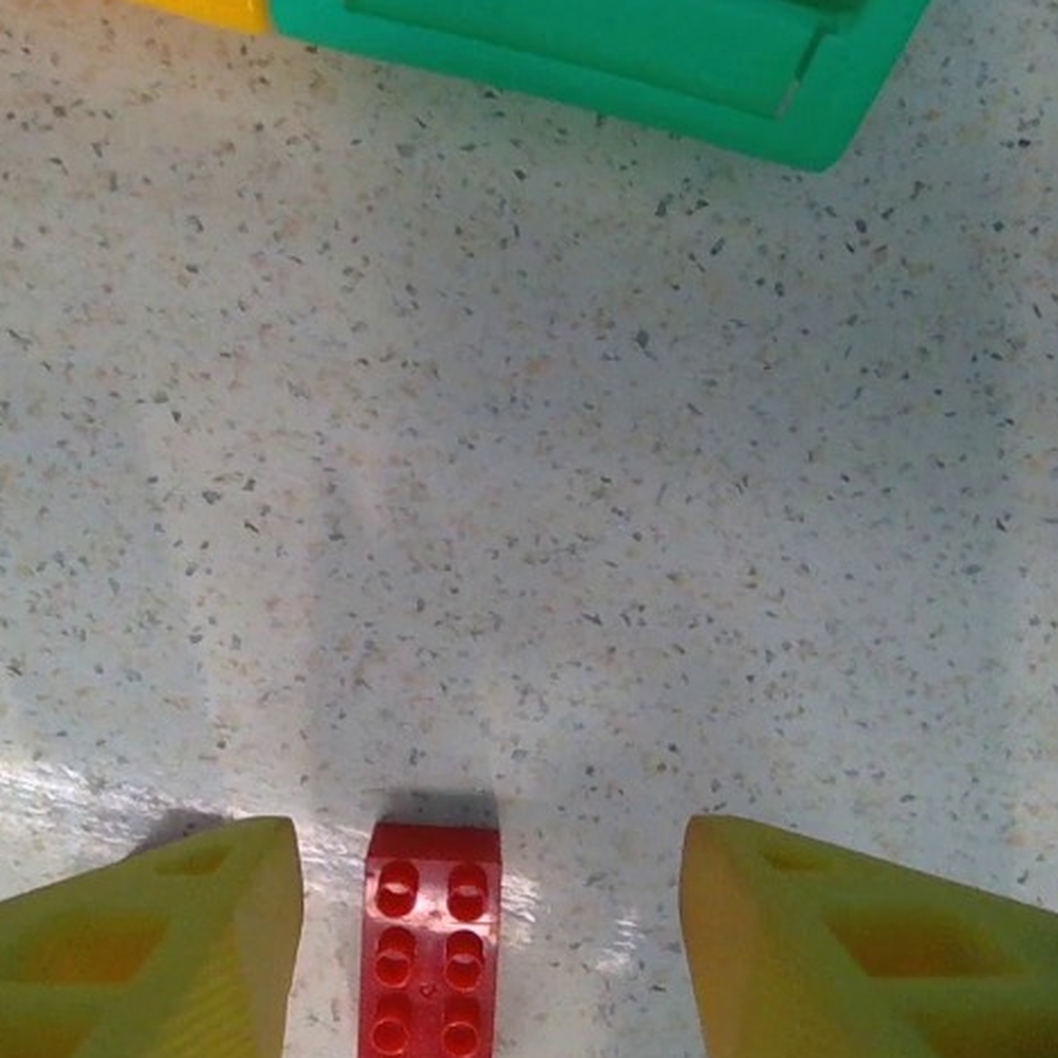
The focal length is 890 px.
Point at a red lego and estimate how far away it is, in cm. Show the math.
Location: (436, 945)
Endpoints: (363, 943), (496, 948)
Span in the image = √((496 − 363)² + (948 − 943)²) = 133 px
True span ≈ 3.1 cm
Depth = focal length × true span ÷ span in the image = 890 × 3.1 ÷ 133 = 20.7 cm
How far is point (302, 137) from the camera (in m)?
0.209
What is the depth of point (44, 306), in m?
0.212
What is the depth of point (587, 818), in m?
0.220
